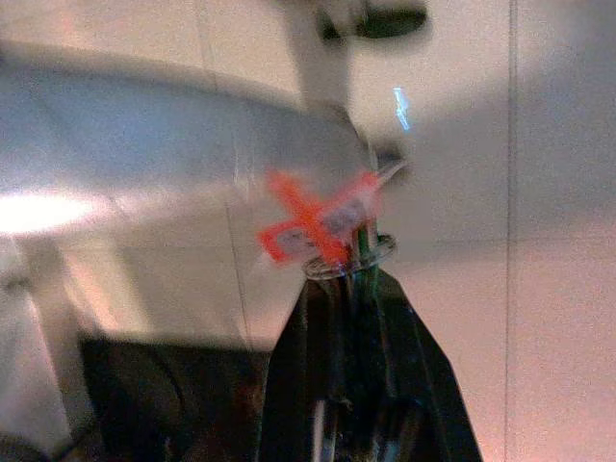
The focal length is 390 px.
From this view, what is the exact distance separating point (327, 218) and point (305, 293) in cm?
1.7

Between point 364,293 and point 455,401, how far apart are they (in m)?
0.026

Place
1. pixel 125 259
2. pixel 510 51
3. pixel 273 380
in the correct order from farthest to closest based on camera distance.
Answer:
pixel 125 259
pixel 510 51
pixel 273 380

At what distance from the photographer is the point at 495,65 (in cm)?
63.2

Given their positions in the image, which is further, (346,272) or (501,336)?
(501,336)

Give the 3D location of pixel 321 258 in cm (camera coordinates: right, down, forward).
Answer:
(0.3, 0.7, 8.6)

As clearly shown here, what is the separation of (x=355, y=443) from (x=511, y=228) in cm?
68.4

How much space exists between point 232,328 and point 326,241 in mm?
834

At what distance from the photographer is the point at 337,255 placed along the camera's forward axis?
0.281ft

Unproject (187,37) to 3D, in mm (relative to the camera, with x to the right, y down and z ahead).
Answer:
(-228, -356, 730)

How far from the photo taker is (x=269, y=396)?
0.073 meters

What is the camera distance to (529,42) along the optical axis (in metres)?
0.614

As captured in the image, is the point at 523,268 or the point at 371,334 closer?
the point at 371,334

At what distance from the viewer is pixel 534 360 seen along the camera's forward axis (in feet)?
2.242

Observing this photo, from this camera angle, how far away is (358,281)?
3.25 inches

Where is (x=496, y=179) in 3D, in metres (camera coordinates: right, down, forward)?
(0.317, -0.079, 0.656)

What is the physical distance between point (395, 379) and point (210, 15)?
2.599 ft

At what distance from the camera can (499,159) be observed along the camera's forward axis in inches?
25.59

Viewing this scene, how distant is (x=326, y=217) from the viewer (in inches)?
3.36

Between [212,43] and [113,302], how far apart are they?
2.081 ft

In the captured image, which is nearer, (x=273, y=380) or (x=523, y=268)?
(x=273, y=380)

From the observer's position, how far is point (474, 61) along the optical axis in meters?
0.640

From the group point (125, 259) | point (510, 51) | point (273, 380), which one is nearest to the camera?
point (273, 380)
